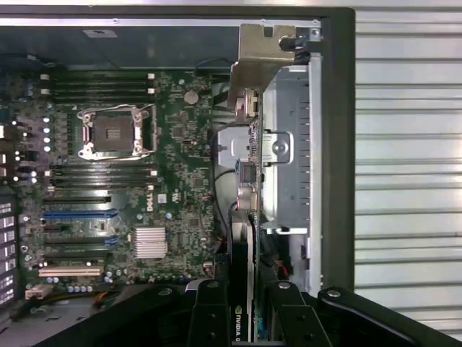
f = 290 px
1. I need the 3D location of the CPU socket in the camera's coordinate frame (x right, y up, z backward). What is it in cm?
-16.7, 6.7, -40.8
